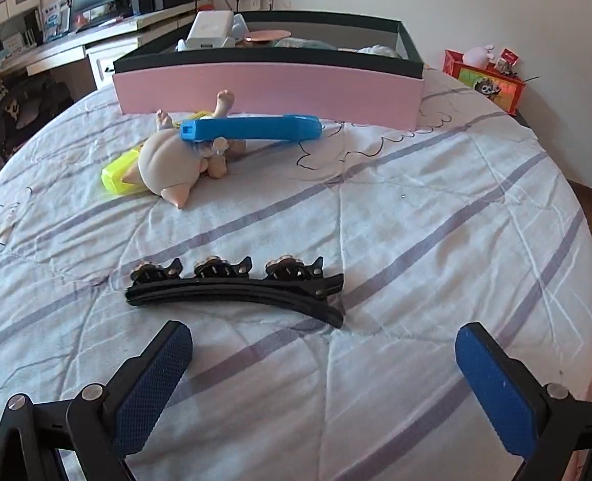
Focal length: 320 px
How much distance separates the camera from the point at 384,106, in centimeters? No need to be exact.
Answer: About 22 cm.
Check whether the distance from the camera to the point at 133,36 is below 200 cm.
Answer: Yes.
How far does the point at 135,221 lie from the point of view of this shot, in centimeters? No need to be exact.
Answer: Looks like 16 cm.
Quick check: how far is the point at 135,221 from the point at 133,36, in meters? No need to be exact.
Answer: Just about 1.11 m.
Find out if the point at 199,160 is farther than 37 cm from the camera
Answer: No.
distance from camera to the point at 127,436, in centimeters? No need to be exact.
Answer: 6 cm from the camera.
